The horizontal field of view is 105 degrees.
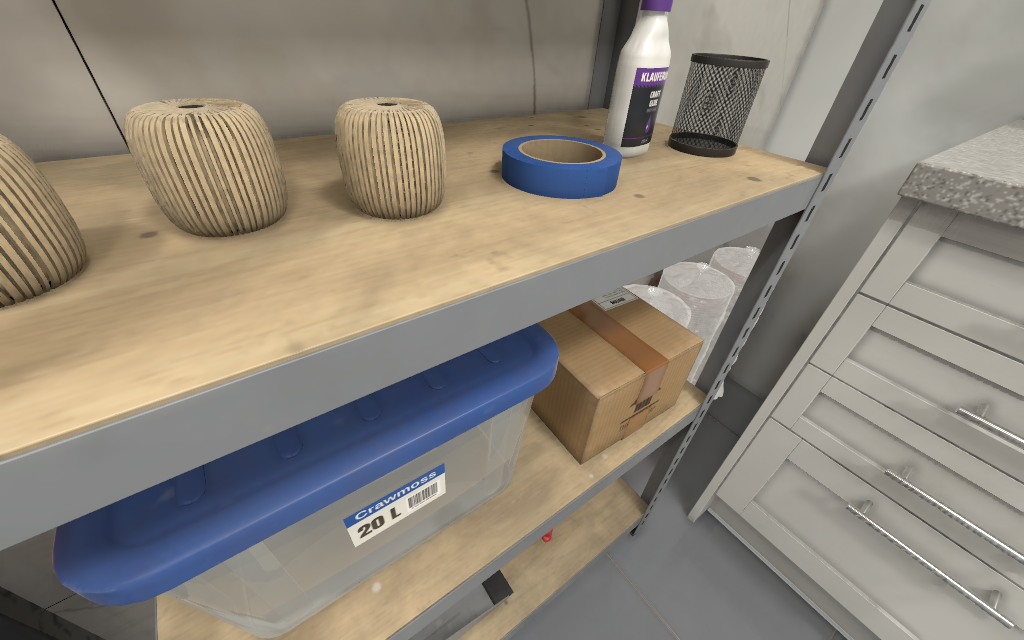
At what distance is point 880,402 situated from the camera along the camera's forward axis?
611mm

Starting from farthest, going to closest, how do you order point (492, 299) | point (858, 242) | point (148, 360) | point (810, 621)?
point (858, 242)
point (810, 621)
point (492, 299)
point (148, 360)

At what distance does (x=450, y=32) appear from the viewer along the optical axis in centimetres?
49.4

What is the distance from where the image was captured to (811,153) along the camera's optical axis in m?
0.478

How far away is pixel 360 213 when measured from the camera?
0.983 feet

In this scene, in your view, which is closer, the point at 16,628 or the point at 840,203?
the point at 16,628

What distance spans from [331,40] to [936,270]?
787 millimetres

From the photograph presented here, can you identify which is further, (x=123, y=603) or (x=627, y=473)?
(x=627, y=473)

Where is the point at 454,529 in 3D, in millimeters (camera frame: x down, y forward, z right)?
(267, 507, -73)

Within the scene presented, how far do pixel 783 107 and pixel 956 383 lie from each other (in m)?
0.850

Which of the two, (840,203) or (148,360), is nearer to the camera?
(148,360)

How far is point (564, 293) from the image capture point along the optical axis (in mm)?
274

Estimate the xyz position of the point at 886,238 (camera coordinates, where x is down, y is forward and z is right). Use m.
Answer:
(-0.111, 0.539, 0.508)

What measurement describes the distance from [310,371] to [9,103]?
40.3 cm

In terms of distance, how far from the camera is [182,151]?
22.1 cm

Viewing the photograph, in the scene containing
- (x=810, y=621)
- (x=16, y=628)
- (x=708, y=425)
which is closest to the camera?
(x=16, y=628)

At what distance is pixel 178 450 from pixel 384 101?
0.793 feet

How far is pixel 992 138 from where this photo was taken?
0.597 metres

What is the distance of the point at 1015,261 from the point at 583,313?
50.3 cm

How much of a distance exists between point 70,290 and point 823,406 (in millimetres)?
917

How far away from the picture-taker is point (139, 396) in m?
0.156

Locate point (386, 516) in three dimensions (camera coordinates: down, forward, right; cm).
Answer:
(19.4, 39.2, -12.4)

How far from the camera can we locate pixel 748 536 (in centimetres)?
98.1
